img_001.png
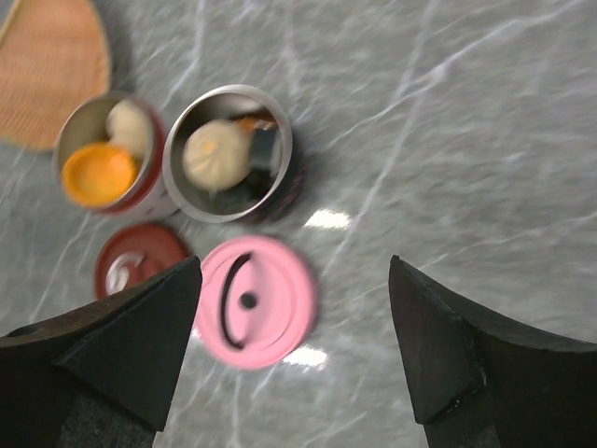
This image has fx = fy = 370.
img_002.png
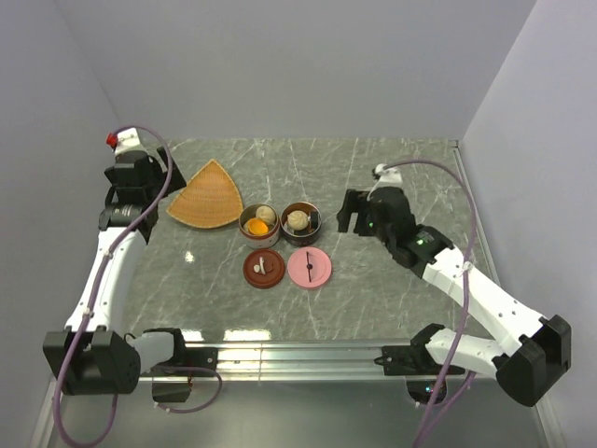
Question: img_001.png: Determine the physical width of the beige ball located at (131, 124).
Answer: 38 millimeters

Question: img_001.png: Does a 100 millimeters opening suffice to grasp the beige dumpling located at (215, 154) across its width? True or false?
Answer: True

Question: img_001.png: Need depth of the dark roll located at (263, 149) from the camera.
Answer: 296 millimeters

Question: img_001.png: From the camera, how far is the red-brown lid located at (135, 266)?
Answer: 380 millimeters

